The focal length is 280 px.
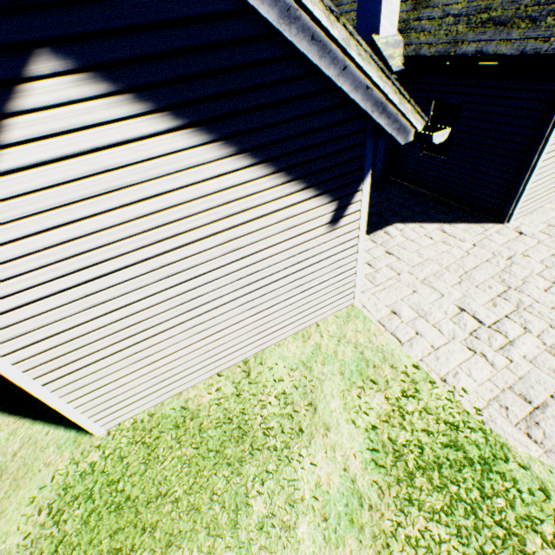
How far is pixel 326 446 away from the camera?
156 inches

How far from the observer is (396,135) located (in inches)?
128

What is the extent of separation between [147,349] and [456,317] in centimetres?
540

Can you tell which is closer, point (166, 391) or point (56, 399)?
point (56, 399)

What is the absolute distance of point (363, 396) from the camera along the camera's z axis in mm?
4391

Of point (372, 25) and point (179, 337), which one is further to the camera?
point (372, 25)

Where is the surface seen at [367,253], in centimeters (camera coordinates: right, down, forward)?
(226, -60, 699)

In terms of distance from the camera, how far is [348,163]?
3793 mm

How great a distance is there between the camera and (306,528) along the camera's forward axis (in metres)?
3.33

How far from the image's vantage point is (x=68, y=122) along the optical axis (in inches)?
89.7

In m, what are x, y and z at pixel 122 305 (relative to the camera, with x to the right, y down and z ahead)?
(-1.91, 0.35, 3.42)

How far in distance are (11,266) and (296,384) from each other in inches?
154

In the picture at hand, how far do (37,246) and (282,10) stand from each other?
116 inches

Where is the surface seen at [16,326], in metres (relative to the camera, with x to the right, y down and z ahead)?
(-2.80, 0.53, 2.97)

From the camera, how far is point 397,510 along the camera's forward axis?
3305 millimetres

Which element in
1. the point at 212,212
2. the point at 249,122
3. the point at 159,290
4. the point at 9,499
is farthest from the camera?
the point at 9,499

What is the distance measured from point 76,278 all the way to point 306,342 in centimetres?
376

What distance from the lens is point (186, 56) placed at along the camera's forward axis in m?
2.39

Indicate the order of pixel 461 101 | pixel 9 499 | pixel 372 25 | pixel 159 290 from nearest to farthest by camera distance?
pixel 159 290 → pixel 9 499 → pixel 461 101 → pixel 372 25

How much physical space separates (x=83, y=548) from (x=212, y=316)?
125 inches

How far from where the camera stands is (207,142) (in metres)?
2.84

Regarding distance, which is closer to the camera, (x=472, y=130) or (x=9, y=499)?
(x=9, y=499)

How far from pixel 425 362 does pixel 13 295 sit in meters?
5.62
